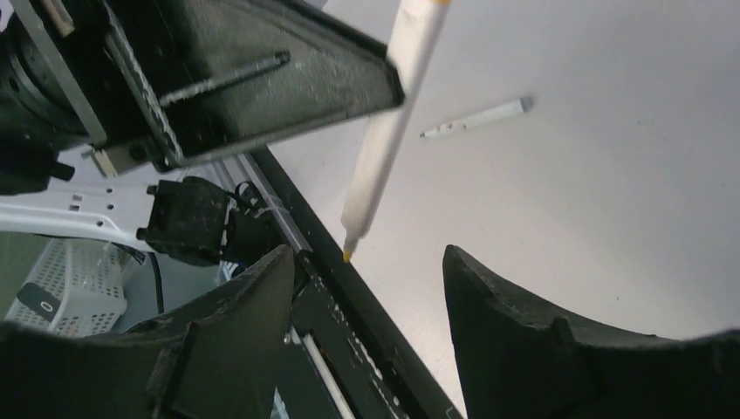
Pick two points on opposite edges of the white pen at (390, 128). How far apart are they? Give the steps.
True span ≈ 1.2 cm
Endpoints: (368, 121), (404, 133)
Span in pixels = √((404 - 368)² + (133 - 121)²) = 38 px
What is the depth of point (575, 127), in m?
0.307
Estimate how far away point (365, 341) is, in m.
0.367
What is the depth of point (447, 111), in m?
0.389
